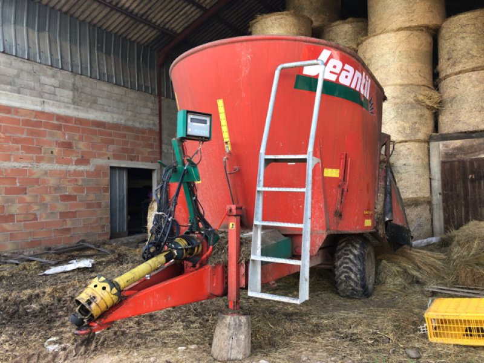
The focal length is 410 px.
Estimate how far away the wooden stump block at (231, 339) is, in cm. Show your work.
Opposite edges: (229, 311), (229, 361)
Real span ≈ 32.6 cm
Apparent span = 361 − 311 = 50 px
Distance = focal length × real span / apparent span = 410 × 32.6 / 50 = 267.3 cm
